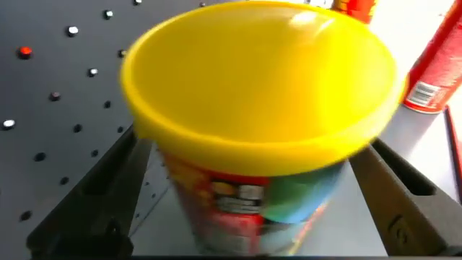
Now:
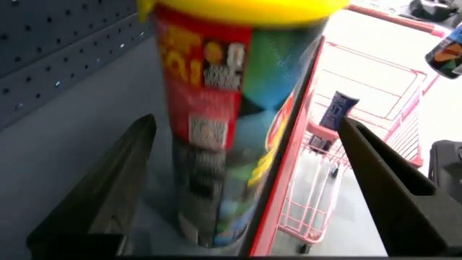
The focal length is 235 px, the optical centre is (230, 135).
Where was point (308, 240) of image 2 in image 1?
out of view
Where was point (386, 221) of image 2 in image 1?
on the gripper
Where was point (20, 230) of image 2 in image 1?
out of view
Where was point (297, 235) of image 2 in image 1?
out of view
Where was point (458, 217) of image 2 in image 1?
on the gripper
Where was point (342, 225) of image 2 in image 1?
out of view
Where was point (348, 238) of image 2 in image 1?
out of view
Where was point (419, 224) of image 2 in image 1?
on the gripper
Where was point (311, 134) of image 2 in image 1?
hidden
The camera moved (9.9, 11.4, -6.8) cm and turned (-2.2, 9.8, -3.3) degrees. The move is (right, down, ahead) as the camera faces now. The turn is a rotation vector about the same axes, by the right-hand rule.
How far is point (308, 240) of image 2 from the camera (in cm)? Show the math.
In image 1: out of view, so can't triangulate
Estimated depth: about 104.2 cm
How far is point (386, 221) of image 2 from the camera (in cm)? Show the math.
In image 1: it moves with the camera, so can't triangulate
Estimated depth: about 8.6 cm
